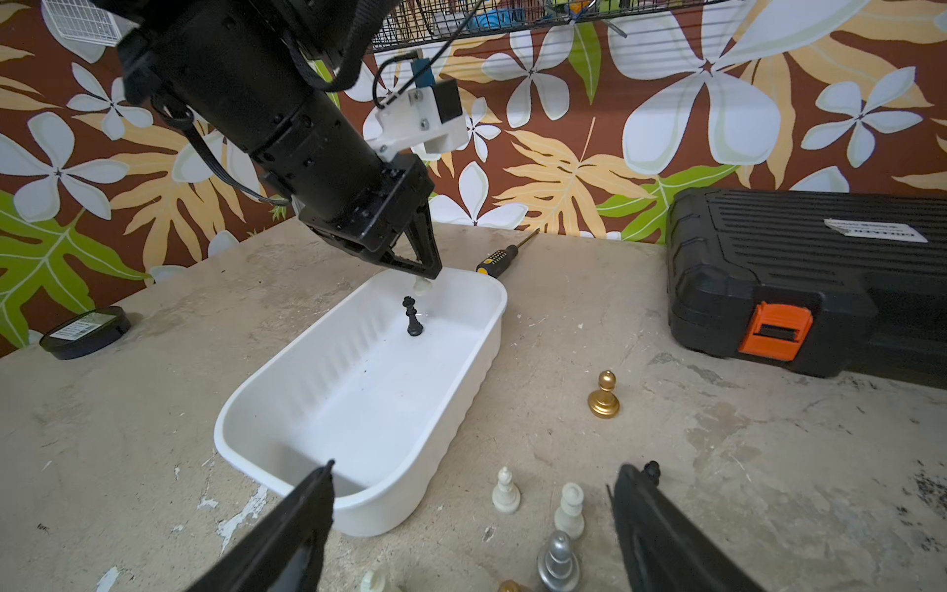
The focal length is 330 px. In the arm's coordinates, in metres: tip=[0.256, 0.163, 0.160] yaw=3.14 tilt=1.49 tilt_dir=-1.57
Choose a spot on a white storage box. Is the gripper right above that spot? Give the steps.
White storage box: pixel (359, 515)
Going straight down, the gripper lands: below the image
Offset right in the image ≈ -0.077 m
Offset up in the image ≈ 0.048 m
Image right, in the arm's axes = (cos(yaw), sin(yaw)) = (cos(3.14), sin(3.14)) = (-1.000, 0.002)
Image up, in the arm's axes = (-sin(yaw), cos(yaw)) = (-0.002, -1.000)
Move = offset right × image right + offset up × image up = -0.077 × (-1.000, 0.002) + 0.048 × (-0.002, -1.000) = (0.077, -0.048) m
Goal = tip + move = (0.256, 0.163) + (0.077, -0.048) = (0.333, 0.115) m
Distance to move = √(0.077² + (-0.048)²) = 0.091 m
Lined up (within 0.02 m)? 0.091 ≥ 0.02, so no
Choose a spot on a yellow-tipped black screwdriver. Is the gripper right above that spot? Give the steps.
Yellow-tipped black screwdriver: pixel (504, 254)
Going straight down, the gripper lands: below the image
Offset right in the image ≈ 0.035 m
Offset up in the image ≈ 0.386 m
Image right, in the arm's axes = (cos(yaw), sin(yaw)) = (cos(3.14), sin(3.14)) = (-1.000, 0.002)
Image up, in the arm's axes = (-sin(yaw), cos(yaw)) = (-0.002, -1.000)
Move = offset right × image right + offset up × image up = 0.035 × (-1.000, 0.002) + 0.386 × (-0.002, -1.000) = (-0.036, -0.386) m
Goal = tip + move = (0.256, 0.163) + (-0.036, -0.386) = (0.220, -0.223) m
Distance to move = √((-0.036)² + (-0.386)²) = 0.388 m
Lined up (within 0.02 m)? 0.388 ≥ 0.02, so no
